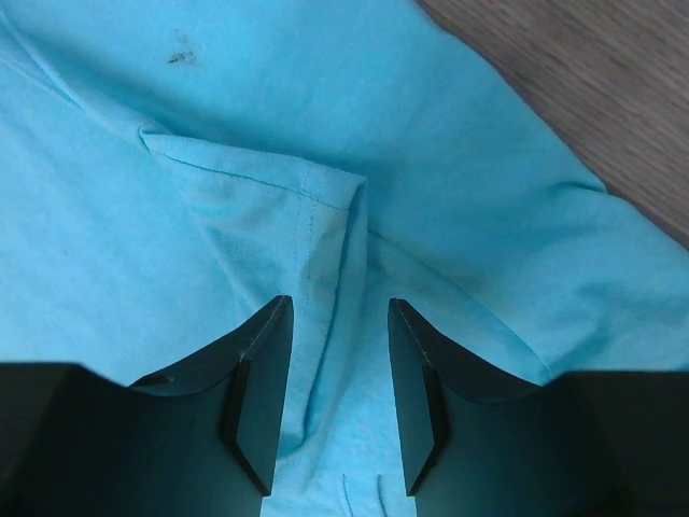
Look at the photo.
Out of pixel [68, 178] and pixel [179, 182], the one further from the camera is pixel [68, 178].
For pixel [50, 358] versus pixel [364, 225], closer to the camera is pixel [364, 225].
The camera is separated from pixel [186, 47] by 15.1 cm.
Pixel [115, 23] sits 15.4 cm from the camera.
